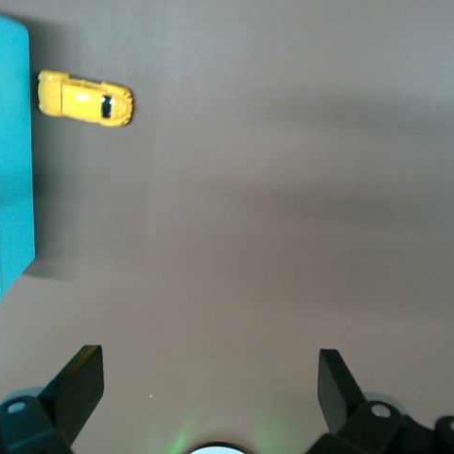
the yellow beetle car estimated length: 10.5 cm
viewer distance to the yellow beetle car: 40.1 cm
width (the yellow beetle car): 4.3 cm
